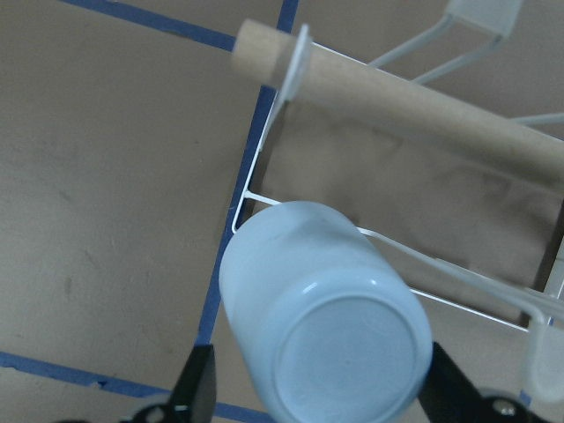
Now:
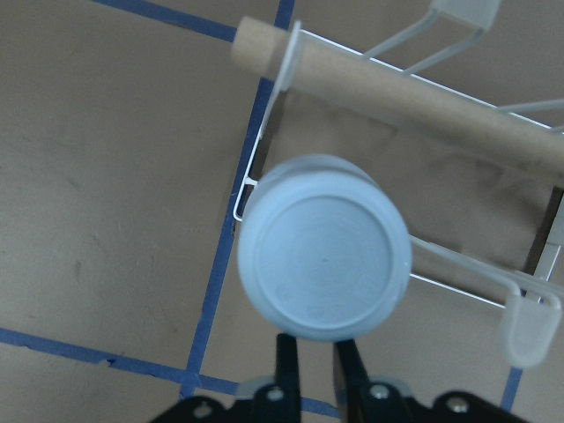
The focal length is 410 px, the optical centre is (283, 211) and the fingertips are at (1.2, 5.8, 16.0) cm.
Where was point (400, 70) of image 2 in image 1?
[406, 80]
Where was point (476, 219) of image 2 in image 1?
[483, 234]
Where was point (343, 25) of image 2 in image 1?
[346, 34]
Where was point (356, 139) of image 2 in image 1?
[360, 151]
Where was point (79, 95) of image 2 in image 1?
[73, 105]
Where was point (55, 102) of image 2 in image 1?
[47, 112]
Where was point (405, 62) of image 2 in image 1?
[411, 72]
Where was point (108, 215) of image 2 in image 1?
[101, 229]
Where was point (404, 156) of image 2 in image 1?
[409, 169]
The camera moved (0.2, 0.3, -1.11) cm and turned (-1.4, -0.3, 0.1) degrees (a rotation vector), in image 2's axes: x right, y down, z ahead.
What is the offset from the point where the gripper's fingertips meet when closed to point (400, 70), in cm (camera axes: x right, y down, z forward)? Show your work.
Match in image 1: (406, 80)
Lens distortion: small
Corrected for the turn = (406, 80) rotated by (1.4, 0.3, -0.1) degrees = (409, 68)
Shift in x = 409 - 400 = 9 px, too small to triangulate
Depth by eye ~ 27.7 cm
Right of the camera = (x - centre x) * depth / focal length = (400 - 283) * 27.7 / 410 = 7.9 cm
Down from the camera = (y - centre y) * depth / focal length = (70 - 211) * 27.7 / 410 = -9.5 cm
From the fingertips = (right, down, depth) - fingertips = (7.9, -9.5, 27.7) - (1.2, 5.8, 16.0) = (6.7, -15.3, 11.7) cm
Between the fingers? no
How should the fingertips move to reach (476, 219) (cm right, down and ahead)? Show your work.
Match in image 1: (483, 234)
Lens distortion: small
Corrected for the turn = (483, 234) rotated by (1.4, 0.3, -0.1) degrees = (485, 224)
Shift in x = 485 - 476 = 9 px, too small to triangulate
Depth by eye ~ 29.5 cm
Right of the camera = (x - centre x) * depth / focal length = (476 - 283) * 29.5 / 410 = 13.9 cm
Down from the camera = (y - centre y) * depth / focal length = (219 - 211) * 29.5 / 410 = 0.6 cm
From the fingertips = (right, down, depth) - fingertips = (13.9, 0.6, 29.5) - (1.2, 5.8, 16.0) = (12.7, -5.2, 13.5) cm
Between the fingers? no
